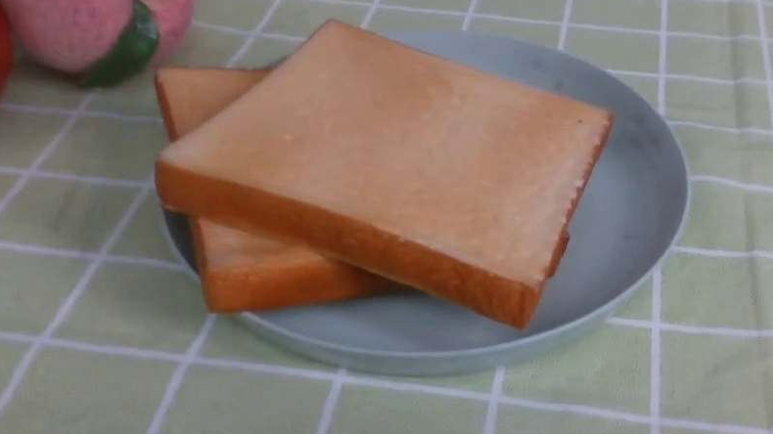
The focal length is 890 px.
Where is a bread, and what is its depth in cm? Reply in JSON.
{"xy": [408, 163], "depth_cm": 28.3}
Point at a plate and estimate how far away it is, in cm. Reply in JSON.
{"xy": [403, 334], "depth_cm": 28.4}
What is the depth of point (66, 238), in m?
0.319
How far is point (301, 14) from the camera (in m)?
0.441
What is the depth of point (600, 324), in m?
0.288
